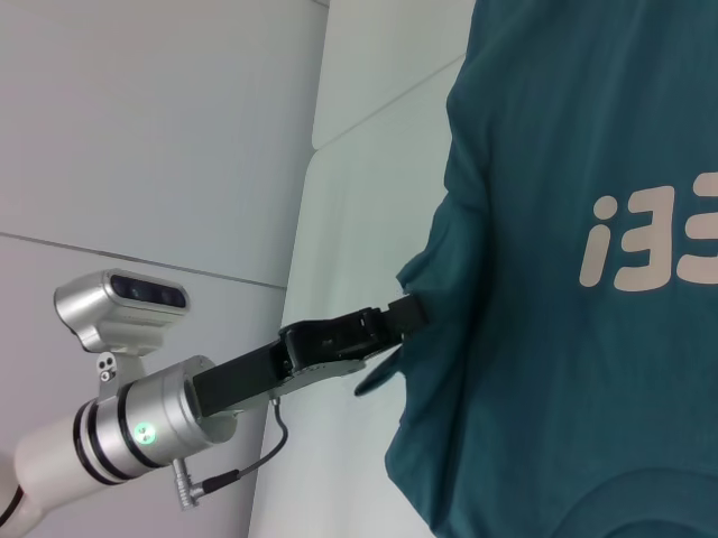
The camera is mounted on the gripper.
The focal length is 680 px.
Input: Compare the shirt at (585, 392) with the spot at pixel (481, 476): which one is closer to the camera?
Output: The shirt at (585, 392).
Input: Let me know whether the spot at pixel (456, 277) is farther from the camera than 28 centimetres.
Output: Yes.
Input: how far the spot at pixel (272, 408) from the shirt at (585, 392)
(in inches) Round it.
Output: About 21 inches.
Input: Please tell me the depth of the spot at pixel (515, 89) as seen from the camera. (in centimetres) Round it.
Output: About 48 centimetres.
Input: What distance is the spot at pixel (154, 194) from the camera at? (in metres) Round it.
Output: About 0.82 metres.
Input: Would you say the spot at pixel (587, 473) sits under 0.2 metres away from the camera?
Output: No.
